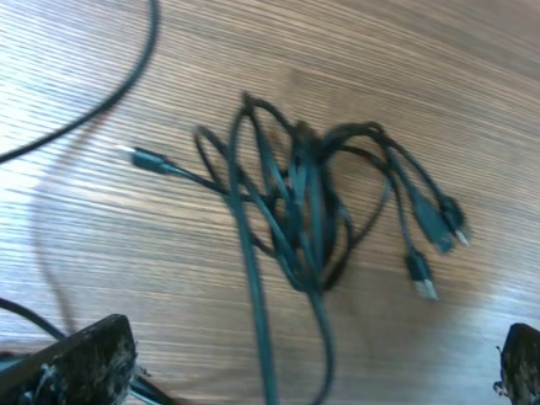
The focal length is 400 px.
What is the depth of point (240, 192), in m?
0.216
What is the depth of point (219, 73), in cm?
21.4
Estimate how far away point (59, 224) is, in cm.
18.8
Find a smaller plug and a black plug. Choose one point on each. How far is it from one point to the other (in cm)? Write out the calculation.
Smaller plug: pixel (417, 266), depth ≈ 24.9 cm
Black plug: pixel (453, 216), depth ≈ 25.8 cm
Offset across the image ≈ 4.0 cm
Depth offset = 25.8 - 24.9 = 0.9 cm
Distance = √(offset across the image² + depth offset²) = √(4.0² + 0.9²) = 4.1 cm
